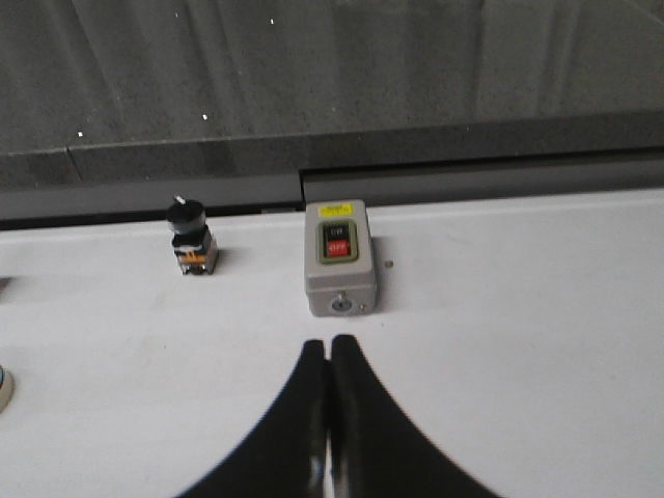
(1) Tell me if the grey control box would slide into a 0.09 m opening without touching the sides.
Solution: yes
